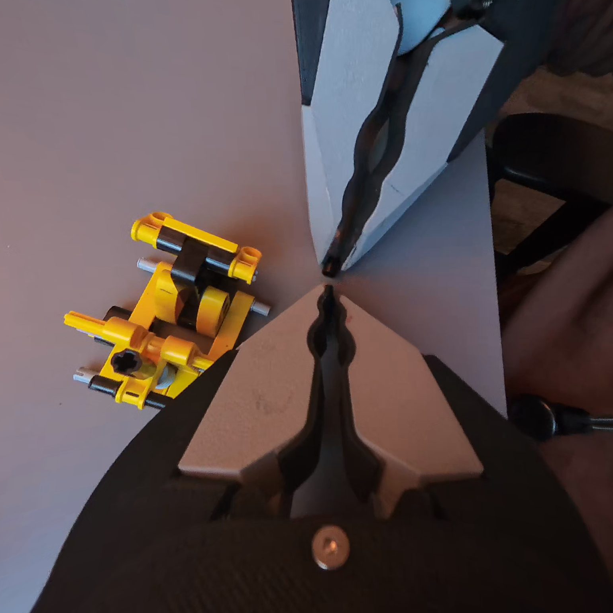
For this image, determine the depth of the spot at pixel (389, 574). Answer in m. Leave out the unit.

0.044

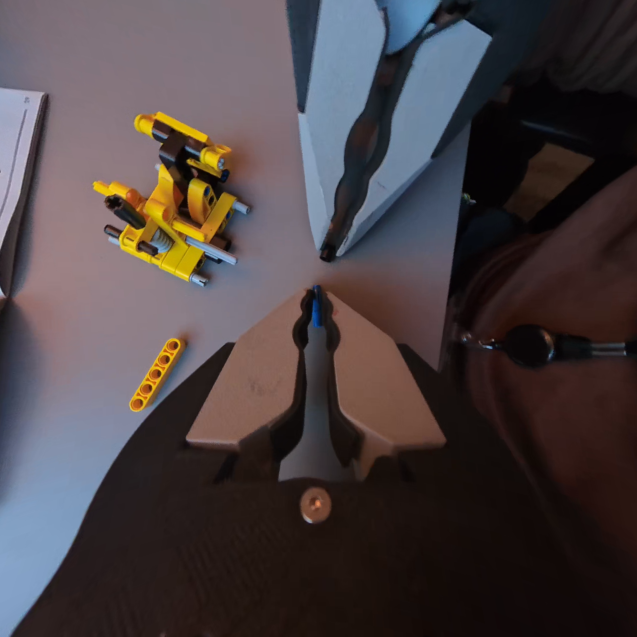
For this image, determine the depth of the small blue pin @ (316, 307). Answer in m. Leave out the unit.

0.129

